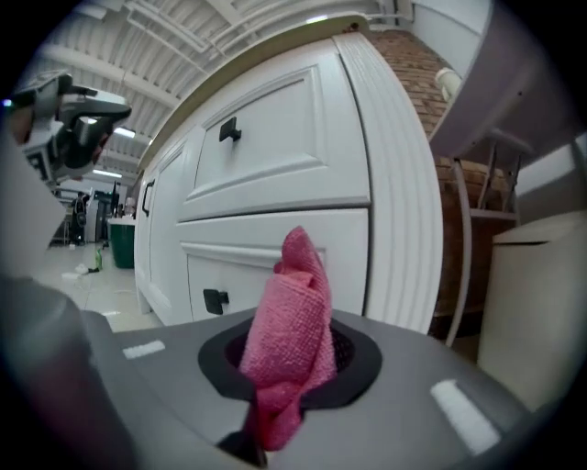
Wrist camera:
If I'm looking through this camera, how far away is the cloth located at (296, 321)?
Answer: 2.4 inches, roughly.
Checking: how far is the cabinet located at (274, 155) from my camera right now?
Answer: Around 5.1 inches.
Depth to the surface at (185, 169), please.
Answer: Its depth is about 8.3 inches.
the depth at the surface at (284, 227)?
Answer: About 4.5 inches.
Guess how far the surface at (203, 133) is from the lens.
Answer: Around 7.8 inches.
